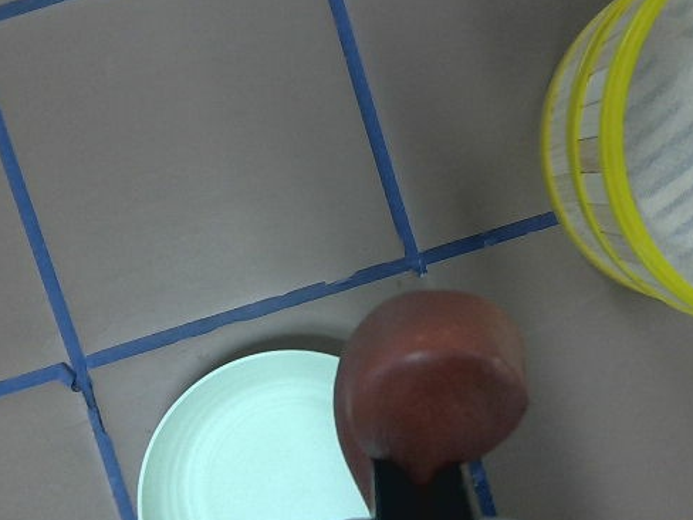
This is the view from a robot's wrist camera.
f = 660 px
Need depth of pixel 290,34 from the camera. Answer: About 44.3 cm from the camera.
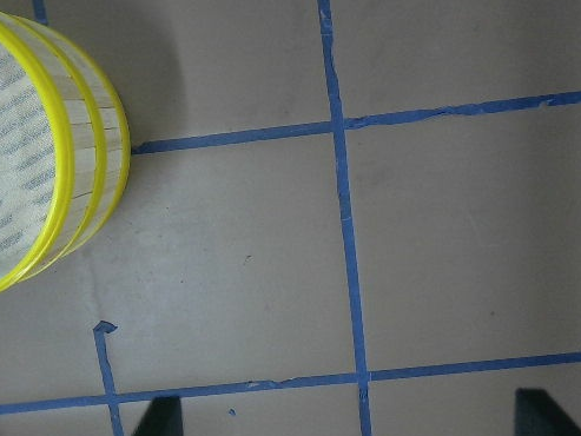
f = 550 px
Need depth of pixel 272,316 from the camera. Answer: About 51.3 cm from the camera.
